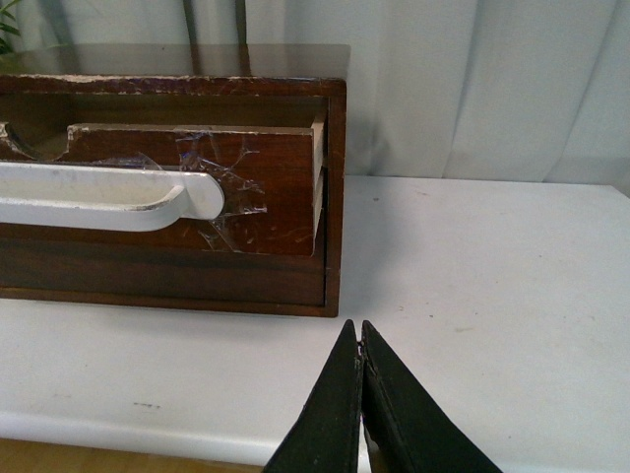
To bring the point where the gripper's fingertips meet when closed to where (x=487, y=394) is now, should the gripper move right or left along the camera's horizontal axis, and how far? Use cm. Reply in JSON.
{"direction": "right", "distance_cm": 12.4}

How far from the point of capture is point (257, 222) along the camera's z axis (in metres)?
0.237

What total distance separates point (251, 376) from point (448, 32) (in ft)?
1.599

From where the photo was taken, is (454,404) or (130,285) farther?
(130,285)

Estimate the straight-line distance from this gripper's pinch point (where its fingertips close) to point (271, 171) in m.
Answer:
0.137

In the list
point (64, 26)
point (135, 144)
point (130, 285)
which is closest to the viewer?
point (135, 144)

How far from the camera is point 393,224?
524mm

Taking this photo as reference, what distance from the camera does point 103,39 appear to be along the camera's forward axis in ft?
1.855

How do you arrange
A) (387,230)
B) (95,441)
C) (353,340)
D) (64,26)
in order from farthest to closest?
(64,26) > (387,230) > (95,441) > (353,340)

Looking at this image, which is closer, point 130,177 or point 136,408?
point 130,177

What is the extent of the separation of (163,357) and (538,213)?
51.2 cm

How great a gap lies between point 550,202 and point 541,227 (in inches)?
3.34

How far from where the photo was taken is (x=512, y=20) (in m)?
0.500

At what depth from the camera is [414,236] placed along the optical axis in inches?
19.69

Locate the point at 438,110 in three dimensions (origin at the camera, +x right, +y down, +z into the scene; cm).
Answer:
(18.1, -19.1, 57.3)

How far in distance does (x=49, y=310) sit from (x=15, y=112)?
190 mm

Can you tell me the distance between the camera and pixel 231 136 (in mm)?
210

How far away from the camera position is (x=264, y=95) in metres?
0.264

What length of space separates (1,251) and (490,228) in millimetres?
547

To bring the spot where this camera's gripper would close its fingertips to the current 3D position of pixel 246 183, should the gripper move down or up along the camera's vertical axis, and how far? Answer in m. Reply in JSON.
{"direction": "up", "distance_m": 0.055}

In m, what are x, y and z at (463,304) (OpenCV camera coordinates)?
(0.146, 0.063, 0.387)

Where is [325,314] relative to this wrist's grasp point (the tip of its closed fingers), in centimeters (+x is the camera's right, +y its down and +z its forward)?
(0.1, 4.6, 26.6)

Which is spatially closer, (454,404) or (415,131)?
(454,404)

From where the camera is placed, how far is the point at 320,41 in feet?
1.768

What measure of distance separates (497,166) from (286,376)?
0.494 metres

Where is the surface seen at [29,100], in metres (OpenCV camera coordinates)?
(-0.213, -0.105, 0.289)

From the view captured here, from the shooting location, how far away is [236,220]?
0.237 meters
